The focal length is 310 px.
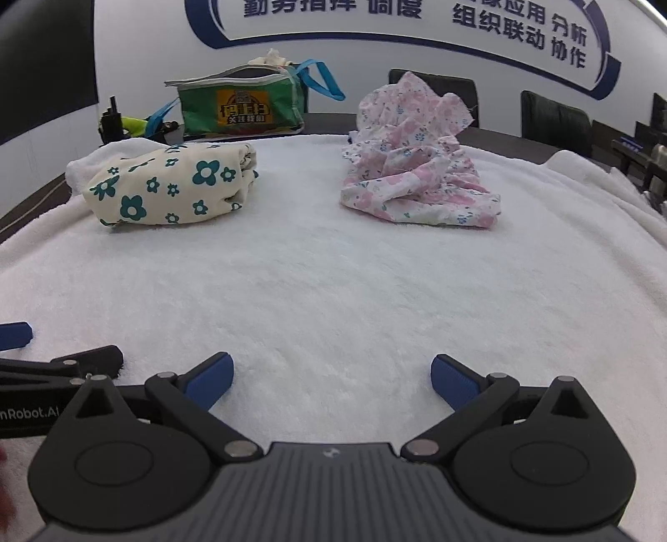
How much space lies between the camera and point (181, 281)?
0.206 meters

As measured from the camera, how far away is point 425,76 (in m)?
1.327

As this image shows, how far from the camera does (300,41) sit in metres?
1.891

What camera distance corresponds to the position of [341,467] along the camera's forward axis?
5.0 cm

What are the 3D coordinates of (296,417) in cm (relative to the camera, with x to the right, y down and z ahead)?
(-1.7, 6.0, 13.1)

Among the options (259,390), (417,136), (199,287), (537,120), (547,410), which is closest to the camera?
(547,410)

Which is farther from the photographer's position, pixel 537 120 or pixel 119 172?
pixel 537 120

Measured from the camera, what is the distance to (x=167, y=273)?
0.700 ft

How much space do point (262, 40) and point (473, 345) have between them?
2697mm

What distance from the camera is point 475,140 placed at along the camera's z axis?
24.98 inches

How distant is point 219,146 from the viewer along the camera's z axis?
0.263 metres

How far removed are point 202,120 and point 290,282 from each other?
1.863 ft

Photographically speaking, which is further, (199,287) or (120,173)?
(120,173)

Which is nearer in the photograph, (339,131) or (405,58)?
(339,131)

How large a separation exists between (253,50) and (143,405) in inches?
107.40

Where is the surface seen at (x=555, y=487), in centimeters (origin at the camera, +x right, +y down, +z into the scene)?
(3.9, 3.6, 3.6)

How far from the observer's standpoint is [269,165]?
403 mm

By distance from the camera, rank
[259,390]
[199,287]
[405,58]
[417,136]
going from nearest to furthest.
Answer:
[259,390] < [199,287] < [417,136] < [405,58]

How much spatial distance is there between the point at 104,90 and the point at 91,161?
95.01 inches

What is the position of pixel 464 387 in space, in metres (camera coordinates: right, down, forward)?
(0.048, 0.038, 0.104)

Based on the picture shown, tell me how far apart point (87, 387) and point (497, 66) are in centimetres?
294.4

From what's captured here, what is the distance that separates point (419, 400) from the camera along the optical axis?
13.9 centimetres

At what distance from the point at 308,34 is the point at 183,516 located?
269.7 centimetres
